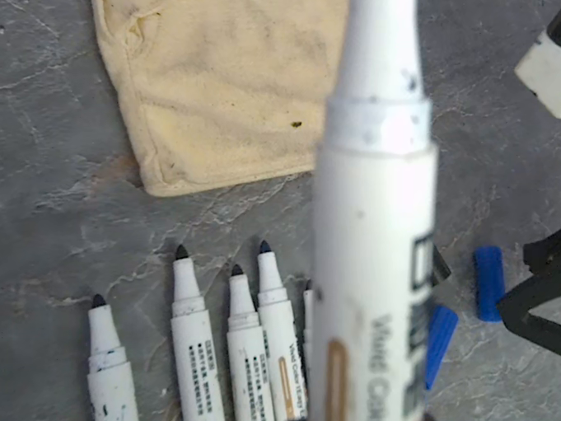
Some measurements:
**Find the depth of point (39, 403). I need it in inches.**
Roughly 7.9 inches

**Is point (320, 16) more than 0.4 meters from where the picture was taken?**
No

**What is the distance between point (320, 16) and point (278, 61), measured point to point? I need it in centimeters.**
Roughly 3.7 centimeters

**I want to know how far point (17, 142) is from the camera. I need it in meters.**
Roughly 0.213 meters

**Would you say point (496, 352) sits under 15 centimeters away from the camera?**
No

